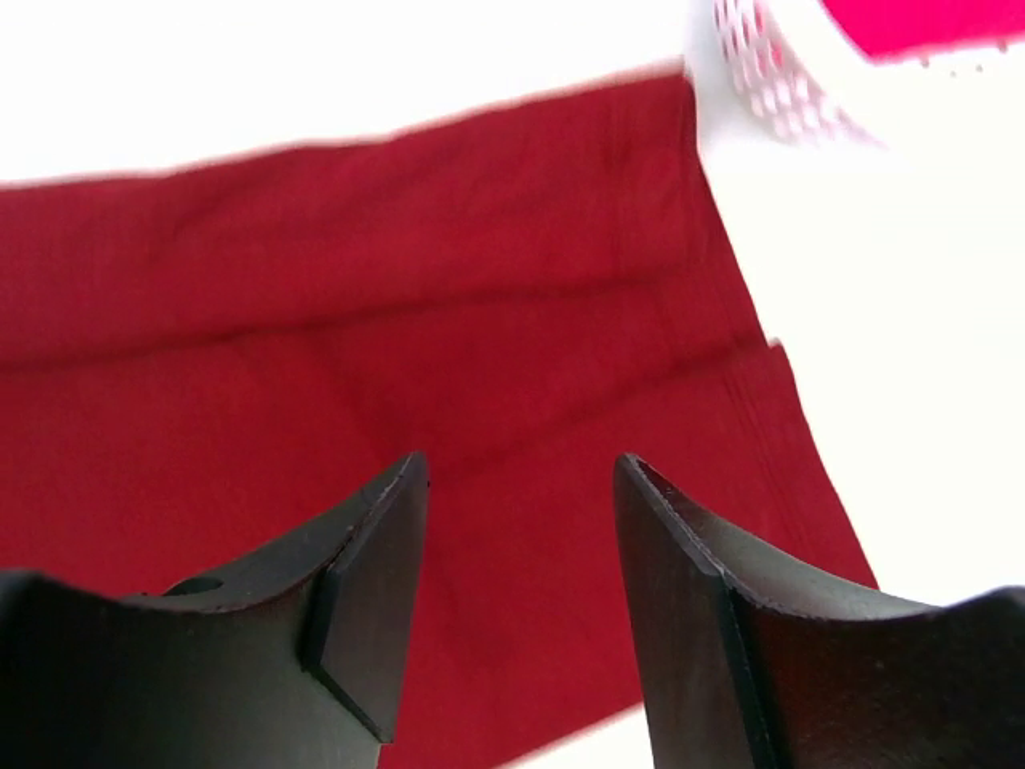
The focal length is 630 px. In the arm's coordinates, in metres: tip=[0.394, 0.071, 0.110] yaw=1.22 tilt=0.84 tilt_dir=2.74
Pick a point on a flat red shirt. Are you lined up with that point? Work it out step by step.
Flat red shirt: pixel (402, 287)
Where the gripper would land if it went straight down: (509, 430)
Offset right in the picture: about -0.039 m
Offset up in the picture: about 0.053 m
Picture right, in the arm's axes = (cos(yaw), sin(yaw)) = (cos(1.22), sin(1.22)) = (0.344, 0.939)
Picture up, in the arm's axes = (-sin(yaw), cos(yaw)) = (-0.939, 0.344)
Move = offset right * picture right + offset up * picture up = -0.039 * (0.344, 0.939) + 0.053 * (-0.939, 0.344) = (-0.063, -0.018) m
Target = tip + move = (0.394, 0.071) + (-0.063, -0.018) = (0.331, 0.053) m
Length of the move = sqrt((-0.063)^2 + (-0.018)^2) = 0.066 m
Lined up (within 0.02 m)? 0.066 >= 0.02, so no
